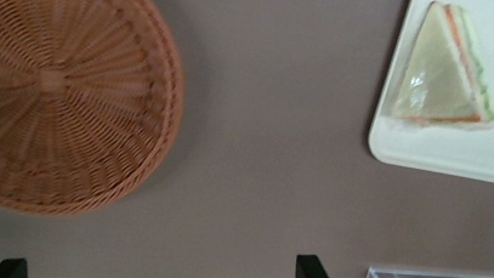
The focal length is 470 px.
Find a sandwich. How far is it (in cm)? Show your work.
Pixel: (441, 69)
Opposite edges: (410, 55), (487, 85)
Apparent size = √((487 - 410)² + (85 - 55)²) = 83 px
Actual size ≈ 9.3 cm
Distance from the camera = focal length · actual size / apparent size = 470 · 9.3 / 83 = 52.7 cm
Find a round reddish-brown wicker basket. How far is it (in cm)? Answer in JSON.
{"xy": [38, 77], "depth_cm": 52.5}
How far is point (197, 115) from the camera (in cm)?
56.4
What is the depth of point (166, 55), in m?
0.485
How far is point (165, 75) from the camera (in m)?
0.496
